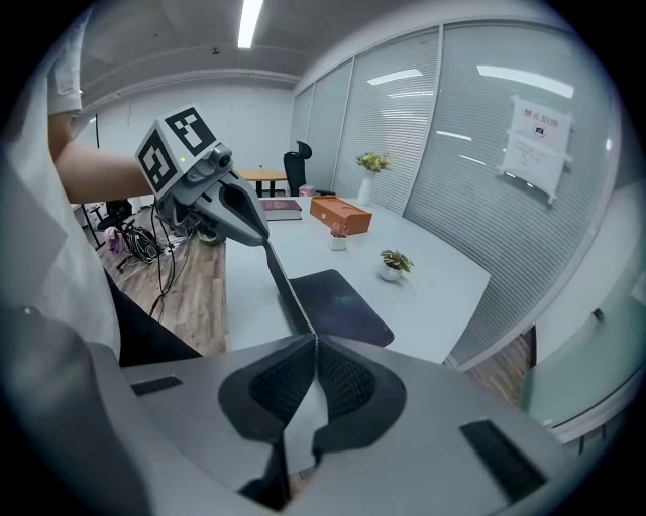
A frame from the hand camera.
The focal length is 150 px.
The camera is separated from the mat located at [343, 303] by 29.2 centimeters.
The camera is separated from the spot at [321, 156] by 190.7 centimeters.
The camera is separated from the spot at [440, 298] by 33.7 centimeters.
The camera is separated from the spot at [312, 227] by 56.9 centimeters.
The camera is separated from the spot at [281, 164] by 302.4 centimeters.
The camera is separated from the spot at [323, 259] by 40.9 centimeters.
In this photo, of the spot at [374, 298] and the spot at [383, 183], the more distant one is the spot at [383, 183].
